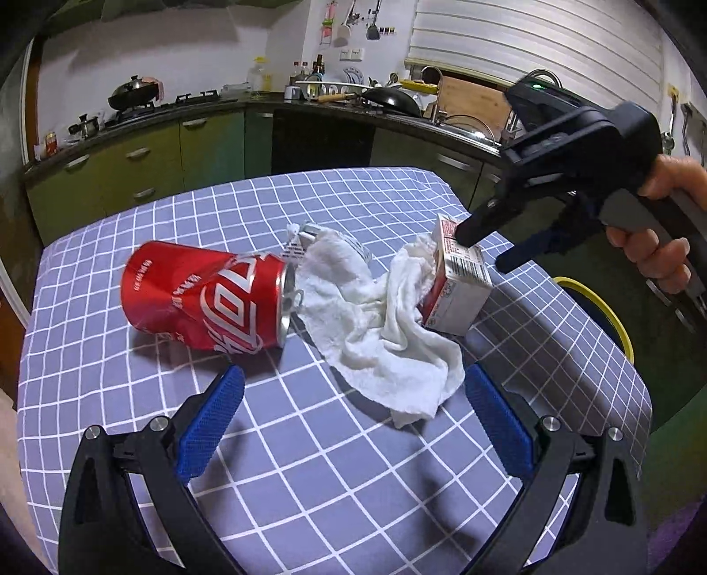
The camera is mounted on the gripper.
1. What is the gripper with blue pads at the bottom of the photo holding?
It is open and holding nothing.
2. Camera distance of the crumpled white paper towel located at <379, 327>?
That's 19.0 cm.
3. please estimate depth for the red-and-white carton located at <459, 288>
I'd say 17.7 cm.
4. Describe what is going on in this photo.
A kitchen table with a checked purple-blue covering has a red can, a crumpled white cloth and a red-and-white carton on it. A hand on the right holds a black device near the carton. Behind the table are green cabinets and a counter with pans and other cookware.
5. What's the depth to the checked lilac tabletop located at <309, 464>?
It's 12.3 cm away.
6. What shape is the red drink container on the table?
It is a cylinder with some dents.
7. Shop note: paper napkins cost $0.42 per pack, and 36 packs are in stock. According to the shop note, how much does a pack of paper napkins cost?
A pack of paper napkins costs $0.42.
